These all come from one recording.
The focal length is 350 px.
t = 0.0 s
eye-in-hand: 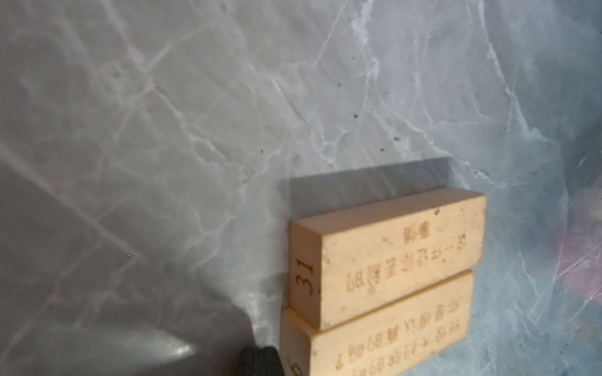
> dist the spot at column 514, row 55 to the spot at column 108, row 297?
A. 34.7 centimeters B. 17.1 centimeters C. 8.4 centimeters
B
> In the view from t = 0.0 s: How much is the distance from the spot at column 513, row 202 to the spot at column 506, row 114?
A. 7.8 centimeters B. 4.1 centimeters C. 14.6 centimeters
B
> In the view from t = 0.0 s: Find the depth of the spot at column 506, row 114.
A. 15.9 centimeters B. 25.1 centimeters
A
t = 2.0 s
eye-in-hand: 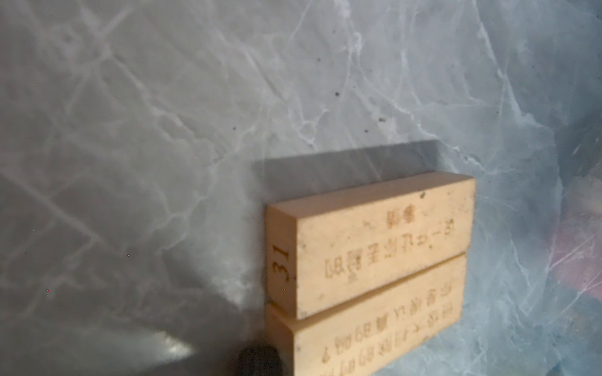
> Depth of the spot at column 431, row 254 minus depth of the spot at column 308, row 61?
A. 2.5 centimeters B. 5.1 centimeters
A
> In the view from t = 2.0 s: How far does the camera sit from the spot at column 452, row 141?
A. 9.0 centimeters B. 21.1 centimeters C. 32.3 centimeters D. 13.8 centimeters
D
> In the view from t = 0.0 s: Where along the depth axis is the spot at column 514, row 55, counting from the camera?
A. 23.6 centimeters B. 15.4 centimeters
B
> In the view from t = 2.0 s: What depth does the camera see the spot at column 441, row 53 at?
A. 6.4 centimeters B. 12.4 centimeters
B
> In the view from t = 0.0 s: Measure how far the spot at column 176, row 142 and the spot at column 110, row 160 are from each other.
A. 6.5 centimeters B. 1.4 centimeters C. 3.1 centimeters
B
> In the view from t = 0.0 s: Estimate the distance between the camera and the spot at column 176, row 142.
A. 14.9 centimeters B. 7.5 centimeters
B
